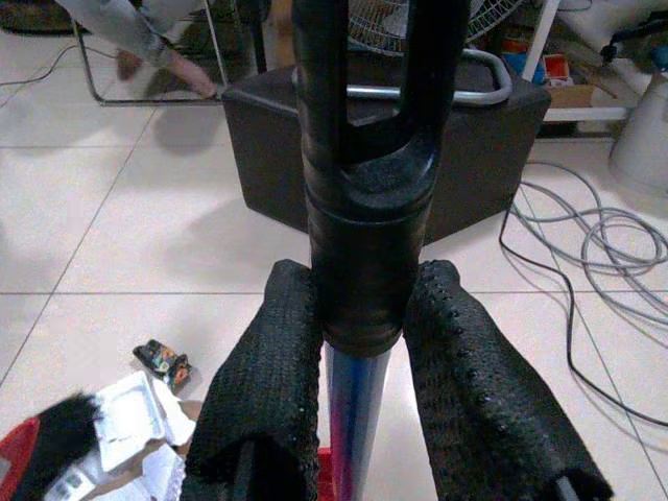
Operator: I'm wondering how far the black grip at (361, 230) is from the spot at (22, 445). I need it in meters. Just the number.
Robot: 0.655
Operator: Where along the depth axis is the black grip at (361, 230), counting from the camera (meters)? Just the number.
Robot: 0.073
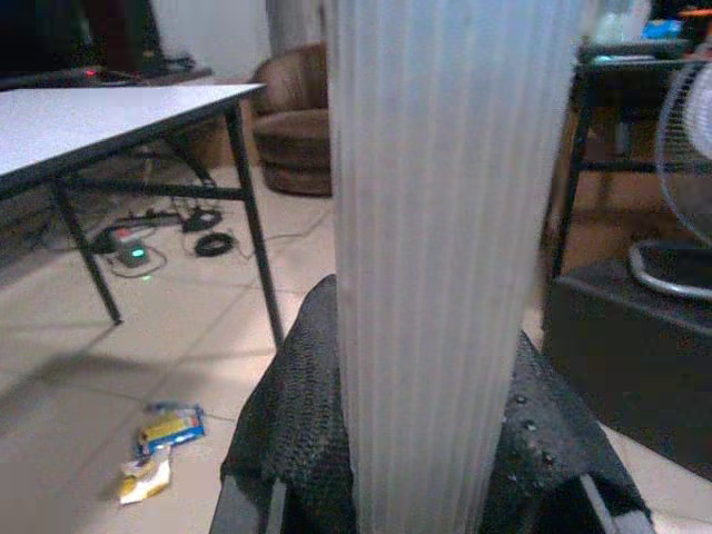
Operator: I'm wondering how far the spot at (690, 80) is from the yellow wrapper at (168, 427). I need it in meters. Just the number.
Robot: 1.192
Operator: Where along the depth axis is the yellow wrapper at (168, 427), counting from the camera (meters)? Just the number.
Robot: 0.979
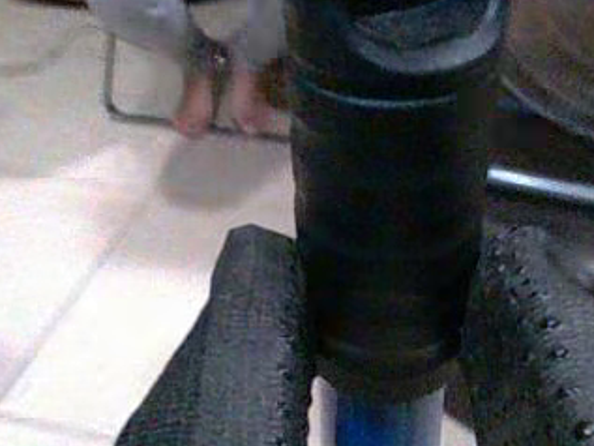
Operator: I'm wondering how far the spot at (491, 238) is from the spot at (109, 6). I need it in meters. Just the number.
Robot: 1.271
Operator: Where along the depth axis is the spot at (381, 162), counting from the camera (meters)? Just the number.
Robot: 0.074
